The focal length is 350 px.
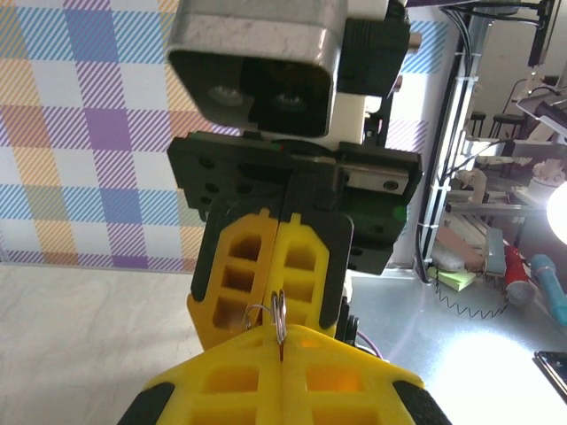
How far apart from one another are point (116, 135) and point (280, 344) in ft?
2.51

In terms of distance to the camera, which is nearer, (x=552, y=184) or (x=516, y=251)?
(x=516, y=251)

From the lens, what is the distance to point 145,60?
2.187 feet

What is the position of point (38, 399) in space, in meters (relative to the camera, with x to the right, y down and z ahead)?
(-0.337, 0.262, 0.484)

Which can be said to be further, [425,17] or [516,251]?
[516,251]

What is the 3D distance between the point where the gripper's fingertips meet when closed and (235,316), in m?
0.03

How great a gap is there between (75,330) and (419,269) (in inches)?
27.72

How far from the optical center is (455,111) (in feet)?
2.14

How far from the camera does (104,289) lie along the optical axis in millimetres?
713

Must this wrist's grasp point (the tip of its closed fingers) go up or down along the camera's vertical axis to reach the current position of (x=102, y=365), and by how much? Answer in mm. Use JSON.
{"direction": "down", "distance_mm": 202}

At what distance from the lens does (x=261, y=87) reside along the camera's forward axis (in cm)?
8.9

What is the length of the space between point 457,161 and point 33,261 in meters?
1.02

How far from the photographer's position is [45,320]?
2.040 ft

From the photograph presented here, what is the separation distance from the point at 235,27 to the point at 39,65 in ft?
2.63

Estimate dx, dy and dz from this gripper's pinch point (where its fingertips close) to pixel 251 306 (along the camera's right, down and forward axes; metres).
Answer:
(-0.010, -0.005, 0.020)

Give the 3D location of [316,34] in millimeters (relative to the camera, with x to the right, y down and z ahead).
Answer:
(8, -39, 76)

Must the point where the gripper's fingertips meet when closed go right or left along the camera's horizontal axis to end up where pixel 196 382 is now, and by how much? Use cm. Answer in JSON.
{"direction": "left", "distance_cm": 1.6}

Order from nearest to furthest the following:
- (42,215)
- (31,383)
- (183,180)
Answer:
(183,180), (31,383), (42,215)

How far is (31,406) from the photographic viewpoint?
474 mm

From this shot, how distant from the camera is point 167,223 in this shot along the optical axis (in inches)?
32.11

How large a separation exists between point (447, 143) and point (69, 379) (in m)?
0.77

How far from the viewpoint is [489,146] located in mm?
680

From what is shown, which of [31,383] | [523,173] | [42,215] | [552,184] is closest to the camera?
[31,383]

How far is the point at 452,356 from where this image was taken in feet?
1.90

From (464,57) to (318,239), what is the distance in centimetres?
65.7

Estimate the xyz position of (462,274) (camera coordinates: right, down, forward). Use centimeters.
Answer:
(40.5, 13.5, 76.2)

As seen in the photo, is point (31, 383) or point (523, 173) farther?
point (523, 173)
